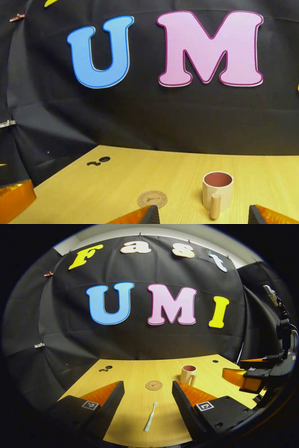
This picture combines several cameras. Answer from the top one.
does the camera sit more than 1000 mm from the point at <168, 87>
No
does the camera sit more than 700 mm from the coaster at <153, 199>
No
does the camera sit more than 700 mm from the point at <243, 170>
No
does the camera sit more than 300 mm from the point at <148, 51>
Yes
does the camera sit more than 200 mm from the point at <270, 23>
Yes
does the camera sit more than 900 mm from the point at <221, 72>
No
